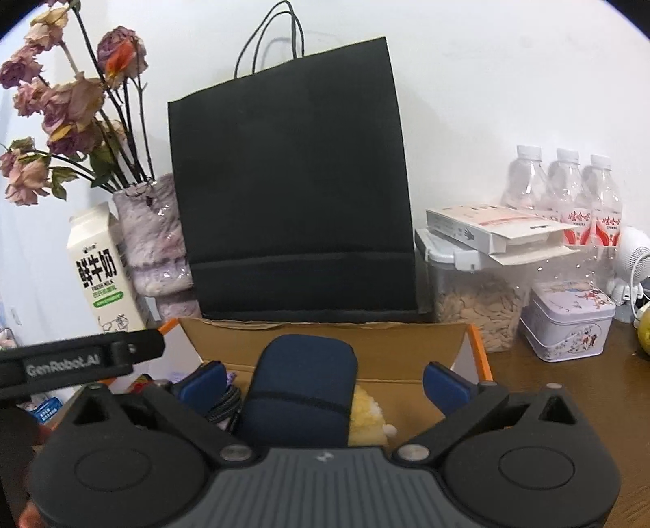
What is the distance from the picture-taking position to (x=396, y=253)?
265 millimetres

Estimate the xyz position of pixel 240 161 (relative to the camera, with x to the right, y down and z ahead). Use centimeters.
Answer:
(-8.4, -12.9, 26.8)

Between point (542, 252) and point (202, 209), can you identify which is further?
point (202, 209)

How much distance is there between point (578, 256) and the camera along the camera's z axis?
0.277 meters

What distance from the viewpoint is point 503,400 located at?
73mm

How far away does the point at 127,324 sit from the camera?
0.349m

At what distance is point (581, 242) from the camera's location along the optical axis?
0.268m

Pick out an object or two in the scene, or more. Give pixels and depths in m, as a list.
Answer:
- box (406,345): 0.260 m

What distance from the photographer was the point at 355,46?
191 millimetres

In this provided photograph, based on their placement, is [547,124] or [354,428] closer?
[354,428]

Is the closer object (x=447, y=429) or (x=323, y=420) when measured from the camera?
(x=447, y=429)

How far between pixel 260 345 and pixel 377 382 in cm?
12.8

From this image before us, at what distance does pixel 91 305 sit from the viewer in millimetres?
318

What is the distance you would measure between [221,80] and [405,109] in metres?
0.250

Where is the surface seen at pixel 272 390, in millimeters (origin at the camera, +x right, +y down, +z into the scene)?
(-34, 61, 181)

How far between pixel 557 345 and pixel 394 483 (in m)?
0.302

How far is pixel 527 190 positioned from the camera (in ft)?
0.972

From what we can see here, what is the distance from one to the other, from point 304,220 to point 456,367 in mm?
195
